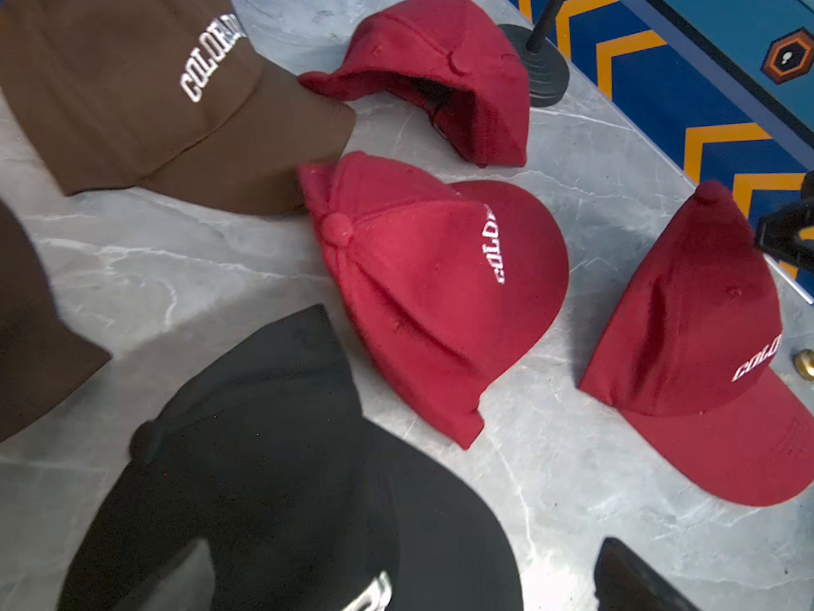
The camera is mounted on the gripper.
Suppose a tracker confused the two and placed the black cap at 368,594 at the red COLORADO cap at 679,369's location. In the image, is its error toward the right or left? Right.
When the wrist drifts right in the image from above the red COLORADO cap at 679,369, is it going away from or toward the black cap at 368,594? Away from.
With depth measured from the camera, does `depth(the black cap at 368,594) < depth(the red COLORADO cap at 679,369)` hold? Yes.
